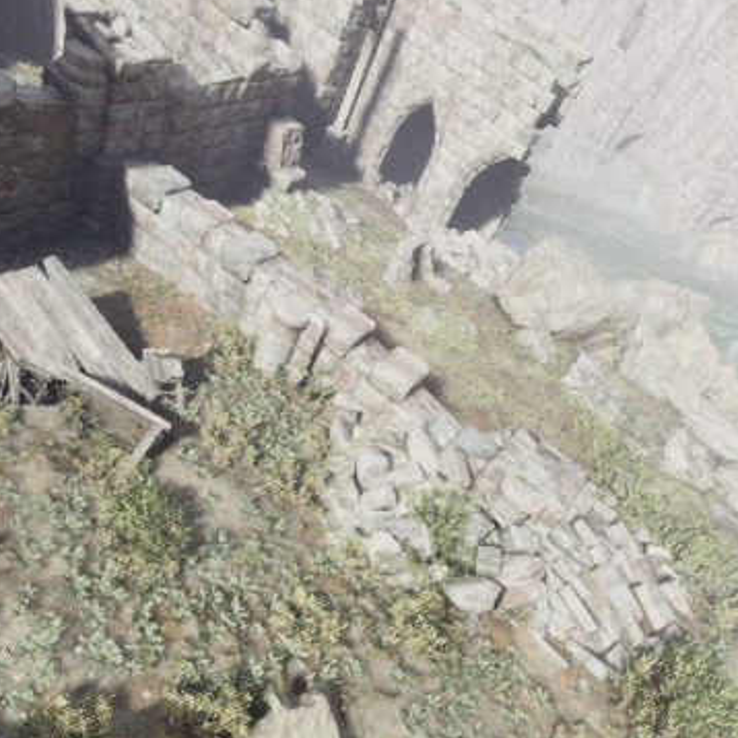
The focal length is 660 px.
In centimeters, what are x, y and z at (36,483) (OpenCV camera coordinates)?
(-435, 150, 805)

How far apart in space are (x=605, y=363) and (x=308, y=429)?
28.8ft

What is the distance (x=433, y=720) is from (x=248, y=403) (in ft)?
18.2

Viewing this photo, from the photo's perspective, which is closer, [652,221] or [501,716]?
[501,716]

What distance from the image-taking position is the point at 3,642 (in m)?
6.39

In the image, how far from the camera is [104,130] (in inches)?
461

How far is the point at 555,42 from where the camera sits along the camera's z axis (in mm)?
20212

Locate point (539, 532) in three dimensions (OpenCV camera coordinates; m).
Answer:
(2.48, 2.49, 9.98)

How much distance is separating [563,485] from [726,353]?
20332 mm

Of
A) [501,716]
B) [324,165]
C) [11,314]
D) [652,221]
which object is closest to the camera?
[501,716]

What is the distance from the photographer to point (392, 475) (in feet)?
32.5

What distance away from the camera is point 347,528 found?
365 inches

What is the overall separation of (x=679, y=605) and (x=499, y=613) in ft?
10.8

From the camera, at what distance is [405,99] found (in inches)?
782

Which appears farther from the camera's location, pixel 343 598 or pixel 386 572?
pixel 386 572

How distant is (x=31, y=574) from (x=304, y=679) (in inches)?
134

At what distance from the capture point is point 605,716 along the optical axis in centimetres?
845

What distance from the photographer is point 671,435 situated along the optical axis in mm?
14675

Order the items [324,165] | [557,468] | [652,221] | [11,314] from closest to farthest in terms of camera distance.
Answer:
[11,314], [557,468], [324,165], [652,221]

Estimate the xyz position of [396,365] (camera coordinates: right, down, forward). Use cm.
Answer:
(39, 0, 1088)

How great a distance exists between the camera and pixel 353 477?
32.9 ft

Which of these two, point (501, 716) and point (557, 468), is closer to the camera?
point (501, 716)

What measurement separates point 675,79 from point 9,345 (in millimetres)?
44427
